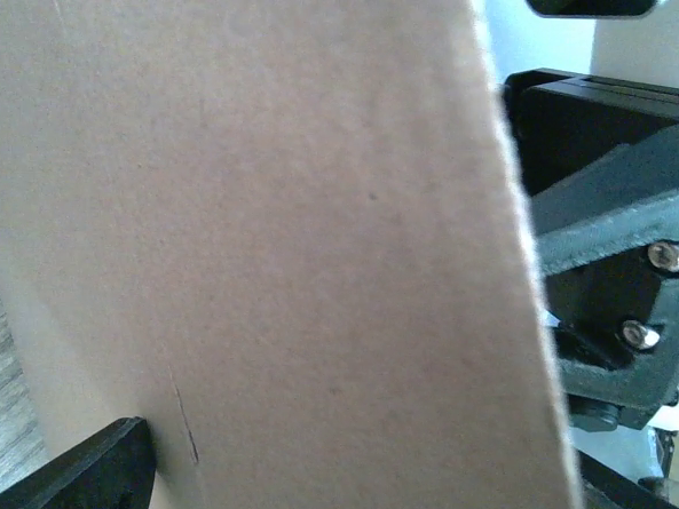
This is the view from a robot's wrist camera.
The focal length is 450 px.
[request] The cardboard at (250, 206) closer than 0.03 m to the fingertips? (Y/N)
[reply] N
